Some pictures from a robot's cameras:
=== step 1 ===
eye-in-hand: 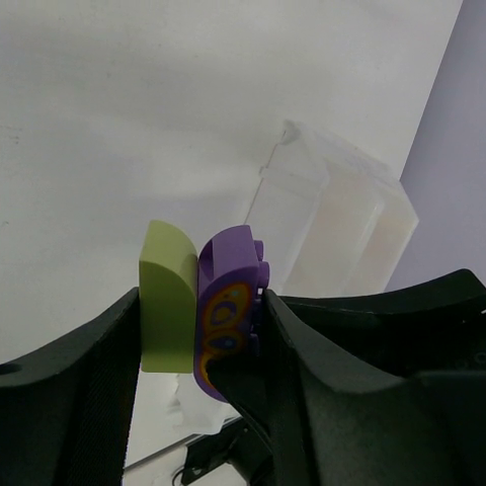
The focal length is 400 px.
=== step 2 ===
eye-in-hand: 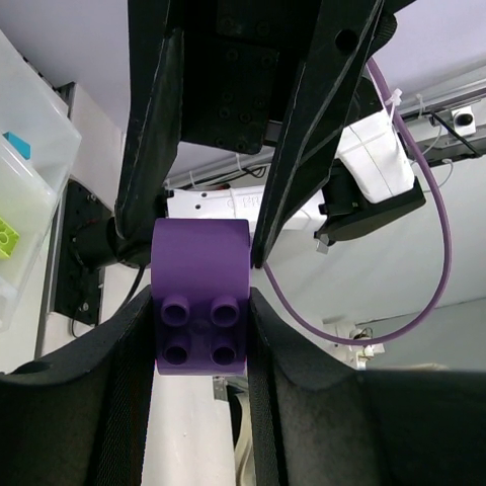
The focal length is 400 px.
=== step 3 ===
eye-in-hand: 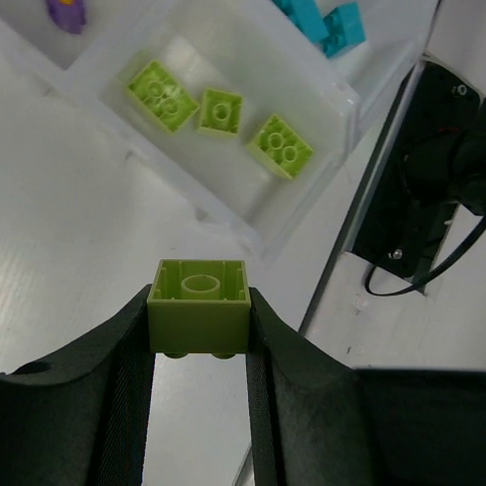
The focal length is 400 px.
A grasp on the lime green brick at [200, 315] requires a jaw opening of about three centimetres.
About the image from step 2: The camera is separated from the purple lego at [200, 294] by twelve centimetres.
